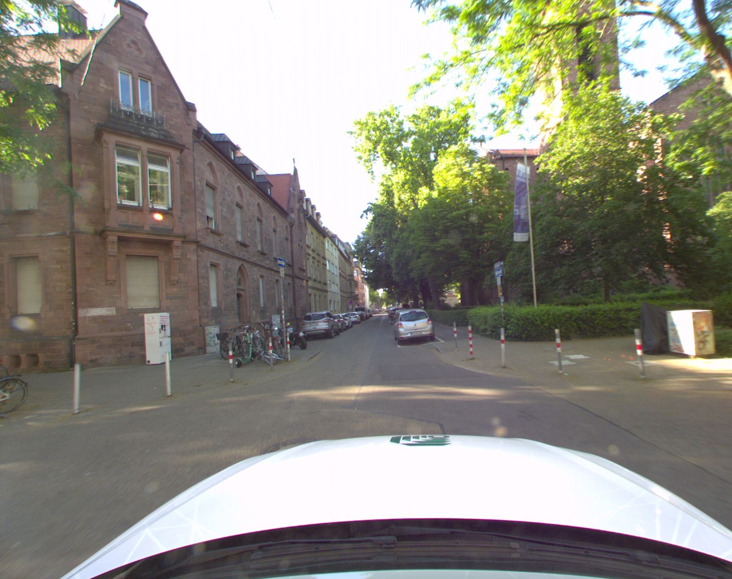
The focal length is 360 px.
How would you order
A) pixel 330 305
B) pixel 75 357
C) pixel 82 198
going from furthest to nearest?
1. pixel 330 305
2. pixel 75 357
3. pixel 82 198

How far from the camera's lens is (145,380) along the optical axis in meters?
10.7

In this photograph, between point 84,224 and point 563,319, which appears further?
point 84,224

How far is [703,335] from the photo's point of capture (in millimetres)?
7472

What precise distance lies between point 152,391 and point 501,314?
10722mm

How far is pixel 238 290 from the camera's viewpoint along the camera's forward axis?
2125cm

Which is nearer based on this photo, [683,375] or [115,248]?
[683,375]

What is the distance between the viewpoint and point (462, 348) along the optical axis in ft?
39.6

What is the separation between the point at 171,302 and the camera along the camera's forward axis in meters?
15.3

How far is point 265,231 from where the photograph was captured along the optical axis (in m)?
25.8

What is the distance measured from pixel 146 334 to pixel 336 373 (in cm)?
925

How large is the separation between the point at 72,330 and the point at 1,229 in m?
4.26

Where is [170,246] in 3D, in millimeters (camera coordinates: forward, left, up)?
(15038, 7256, 1613)

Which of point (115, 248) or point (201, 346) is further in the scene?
point (201, 346)

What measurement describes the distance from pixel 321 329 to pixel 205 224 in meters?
8.26

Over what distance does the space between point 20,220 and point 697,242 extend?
25690 millimetres

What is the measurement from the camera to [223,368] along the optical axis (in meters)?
11.8

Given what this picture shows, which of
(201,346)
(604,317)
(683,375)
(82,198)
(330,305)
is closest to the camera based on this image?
(683,375)

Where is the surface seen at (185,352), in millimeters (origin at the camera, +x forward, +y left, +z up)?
(15353, 6946, -2460)

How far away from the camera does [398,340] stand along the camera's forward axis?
16.7 m

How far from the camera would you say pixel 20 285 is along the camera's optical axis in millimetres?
14509

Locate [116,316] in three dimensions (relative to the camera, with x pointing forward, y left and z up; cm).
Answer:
(1427, 868, -96)

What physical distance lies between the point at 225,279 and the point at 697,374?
1859 centimetres
